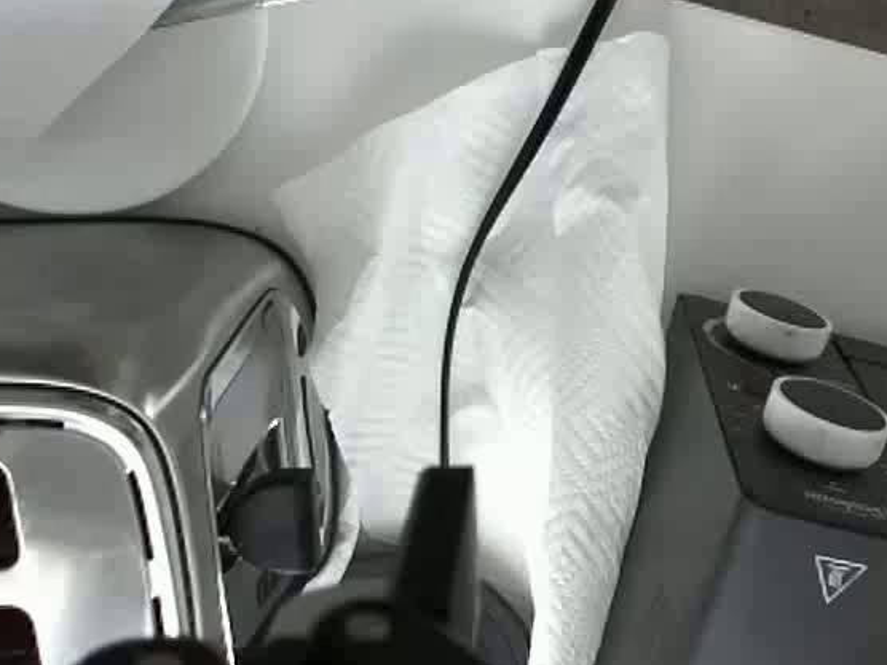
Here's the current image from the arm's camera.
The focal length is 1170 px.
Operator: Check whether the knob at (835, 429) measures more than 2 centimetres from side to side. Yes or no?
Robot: Yes
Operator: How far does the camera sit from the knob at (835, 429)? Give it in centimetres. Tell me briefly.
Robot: The z-distance from the camera to the knob at (835, 429) is 38.2 centimetres.
